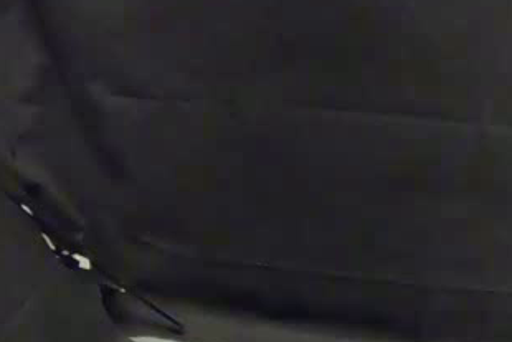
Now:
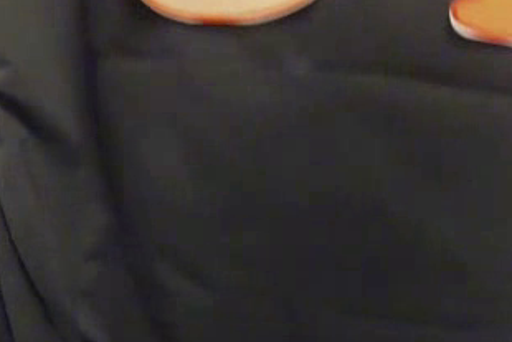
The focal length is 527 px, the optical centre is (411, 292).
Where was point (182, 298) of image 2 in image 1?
[124, 123]
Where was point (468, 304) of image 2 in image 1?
[436, 94]
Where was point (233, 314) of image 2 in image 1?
[179, 132]
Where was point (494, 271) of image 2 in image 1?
[464, 54]
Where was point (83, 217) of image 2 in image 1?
[16, 59]
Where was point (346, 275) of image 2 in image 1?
[295, 68]
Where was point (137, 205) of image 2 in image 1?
[68, 32]
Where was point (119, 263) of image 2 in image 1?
[57, 100]
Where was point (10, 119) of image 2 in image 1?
out of view
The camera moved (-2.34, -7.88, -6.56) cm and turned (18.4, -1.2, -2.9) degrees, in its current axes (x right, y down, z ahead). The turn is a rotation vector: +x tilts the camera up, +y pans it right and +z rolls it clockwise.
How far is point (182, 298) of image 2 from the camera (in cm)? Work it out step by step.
Match in image 1: (124, 123)
Lens distortion: too large to triangulate
Estimated depth ≈ 70.8 cm
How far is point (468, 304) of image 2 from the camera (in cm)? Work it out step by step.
Match in image 1: (436, 94)
Lens distortion: too large to triangulate
Estimated depth ≈ 65.7 cm
